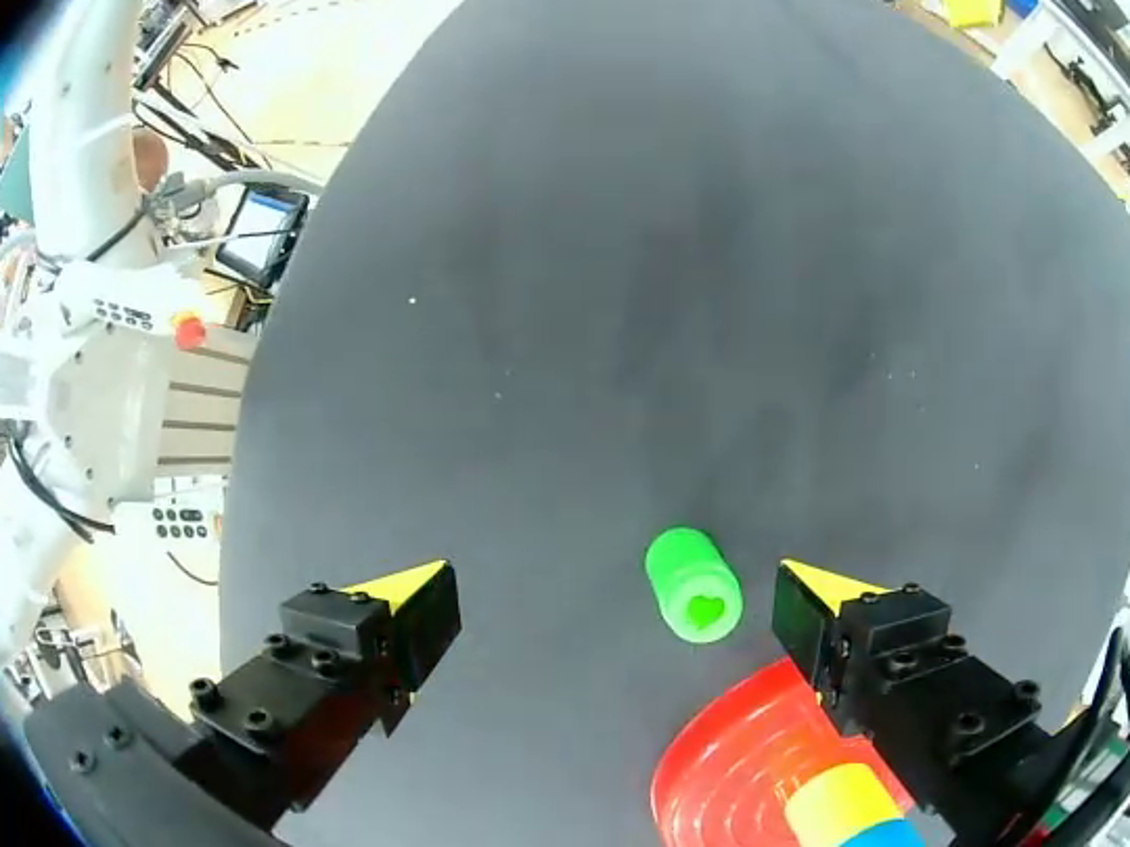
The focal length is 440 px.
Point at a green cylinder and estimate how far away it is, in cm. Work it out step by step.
Pixel: (693, 586)
Edge pixels: (657, 602), (729, 566)
Size in pixels = √((729 − 657)² + (602 − 566)²) = 80 px
Actual size ≈ 2.2 cm
Distance from the camera = focal length × actual size ÷ size in pixels = 440 × 2.2 ÷ 80 = 12.1 cm
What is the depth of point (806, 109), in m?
0.176
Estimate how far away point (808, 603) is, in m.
0.082
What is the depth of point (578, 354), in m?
0.169
